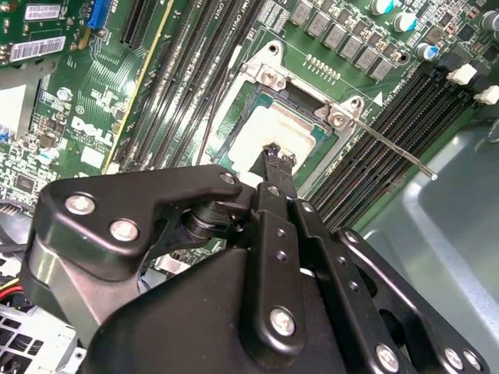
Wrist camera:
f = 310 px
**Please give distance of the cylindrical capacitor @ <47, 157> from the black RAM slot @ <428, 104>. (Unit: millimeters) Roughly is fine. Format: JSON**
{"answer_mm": 232}

